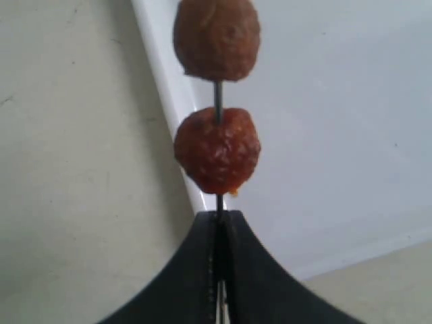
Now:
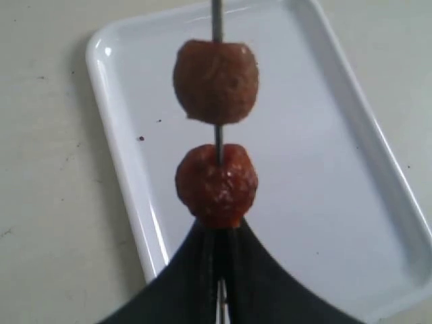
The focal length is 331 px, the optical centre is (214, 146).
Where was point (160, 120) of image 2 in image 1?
out of view
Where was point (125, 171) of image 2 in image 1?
[151, 26]
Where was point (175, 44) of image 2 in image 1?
out of view
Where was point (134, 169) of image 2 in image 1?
[162, 25]
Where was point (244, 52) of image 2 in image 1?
moved
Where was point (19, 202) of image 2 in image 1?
[19, 63]
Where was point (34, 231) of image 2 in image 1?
[41, 100]
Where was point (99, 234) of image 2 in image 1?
[121, 108]
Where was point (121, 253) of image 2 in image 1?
[149, 132]
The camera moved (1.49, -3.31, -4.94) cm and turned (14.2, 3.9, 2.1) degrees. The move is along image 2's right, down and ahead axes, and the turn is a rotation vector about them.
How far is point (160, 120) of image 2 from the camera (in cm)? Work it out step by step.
Match in image 1: out of view, so can't triangulate
Depth by eye ≈ 24.6 cm
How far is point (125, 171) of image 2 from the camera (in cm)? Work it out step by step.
Match in image 1: (151, 26)
Lens distortion: small
Corrected for the turn = (151, 26) rotated by (-14.2, -3.9, -2.1) degrees = (129, 114)
Disparity in y = 114 - 171 = -57 px
Pixels from centre = 114 - 146 = -32 px
Depth = (focal length · move down - pixels from centre · move ahead) / disparity = (331 · (-3.31) - (-32) · (-4.94)) / (-57) = (-1095.61 - 158.08) / (-57) = -1253.69 / (-57) = 22.0 cm
